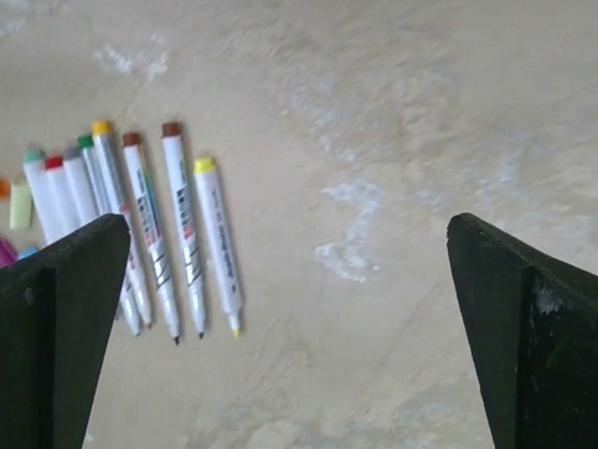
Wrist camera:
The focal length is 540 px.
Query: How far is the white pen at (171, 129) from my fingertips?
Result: Roughly 170 mm.
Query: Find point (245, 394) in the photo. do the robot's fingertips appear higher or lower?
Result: Higher.
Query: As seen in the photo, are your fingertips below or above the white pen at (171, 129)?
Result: Below.
